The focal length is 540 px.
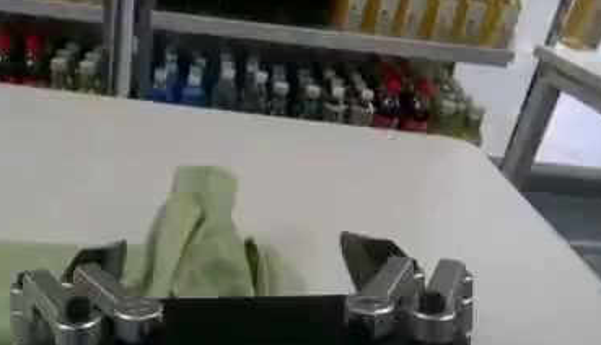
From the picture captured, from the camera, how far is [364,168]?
0.542 meters

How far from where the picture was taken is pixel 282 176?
495 mm

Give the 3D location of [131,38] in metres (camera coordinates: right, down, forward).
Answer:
(-0.377, -0.298, 1.146)

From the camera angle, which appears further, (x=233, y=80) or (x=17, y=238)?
(x=233, y=80)

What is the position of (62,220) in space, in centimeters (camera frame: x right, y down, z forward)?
(-17.2, 3.5, 37.3)

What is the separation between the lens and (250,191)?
461mm

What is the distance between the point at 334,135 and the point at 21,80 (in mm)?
981

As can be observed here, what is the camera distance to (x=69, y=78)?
126.1 centimetres

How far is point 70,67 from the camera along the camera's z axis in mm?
1257

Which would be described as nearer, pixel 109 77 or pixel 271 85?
pixel 109 77

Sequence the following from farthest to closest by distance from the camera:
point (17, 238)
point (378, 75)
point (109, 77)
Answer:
point (378, 75) > point (109, 77) > point (17, 238)

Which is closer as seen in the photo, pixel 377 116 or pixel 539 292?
pixel 539 292

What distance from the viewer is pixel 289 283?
0.368m

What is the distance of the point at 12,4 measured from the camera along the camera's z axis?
113.6 centimetres

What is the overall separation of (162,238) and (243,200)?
0.104 m

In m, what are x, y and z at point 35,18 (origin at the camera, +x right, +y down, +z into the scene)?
(-0.713, -0.412, 1.344)

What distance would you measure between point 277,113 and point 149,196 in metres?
0.964

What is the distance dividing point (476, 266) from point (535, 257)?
0.197 feet

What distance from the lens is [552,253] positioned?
1.556 feet

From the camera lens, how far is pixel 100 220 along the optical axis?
38.2cm

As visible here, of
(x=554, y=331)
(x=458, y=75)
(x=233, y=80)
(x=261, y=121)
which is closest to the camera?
(x=554, y=331)

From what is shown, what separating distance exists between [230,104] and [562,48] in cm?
75.9
